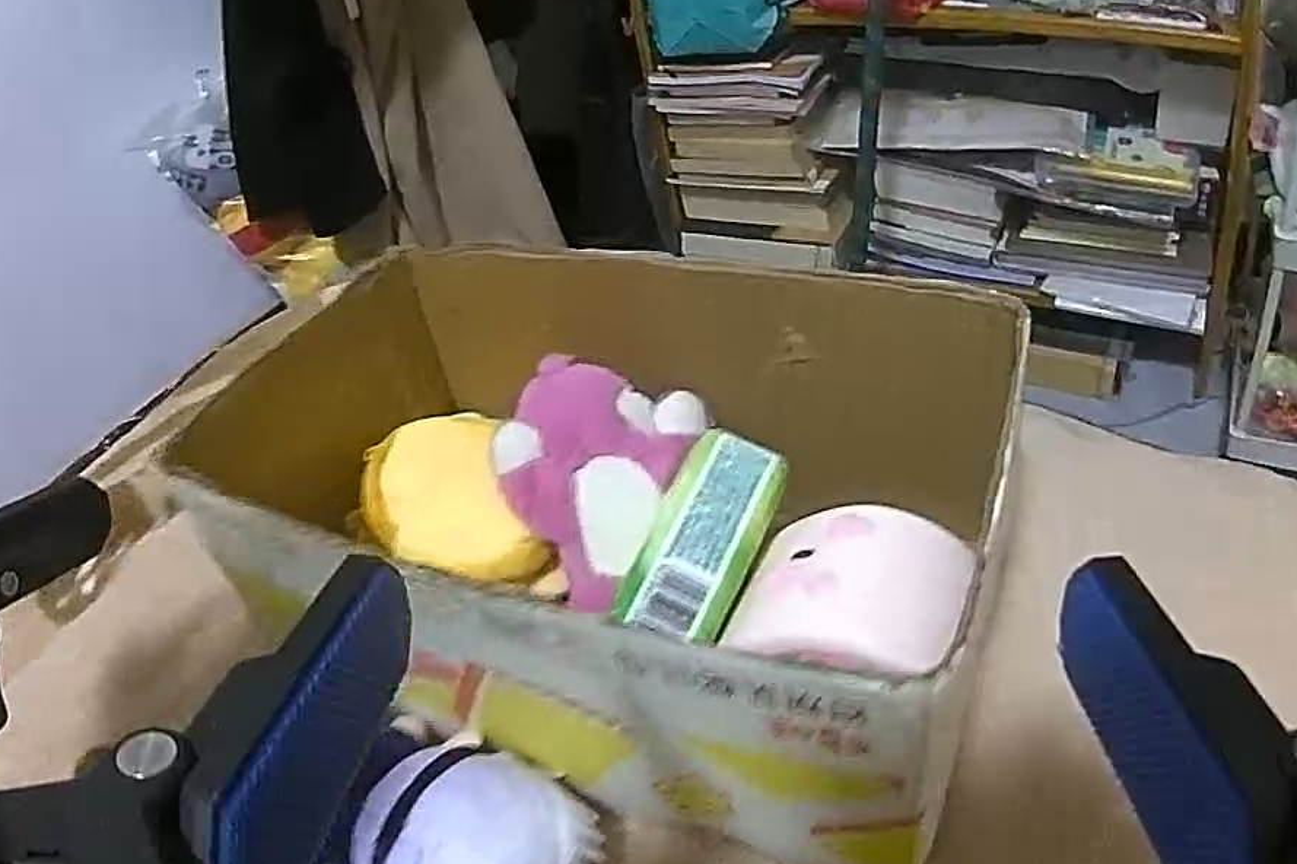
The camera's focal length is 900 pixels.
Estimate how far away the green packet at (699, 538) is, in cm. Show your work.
Real span ≈ 3.0 cm
Endpoints: (657, 518), (753, 564)
Apparent span = √((753 - 657)² + (564 - 518)²) = 106 px
Depth = focal length × real span / apparent span = 900 × 3.0 / 106 = 25.5 cm
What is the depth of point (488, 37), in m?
1.08
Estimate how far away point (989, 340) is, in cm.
27.5
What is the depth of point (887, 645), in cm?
21.1
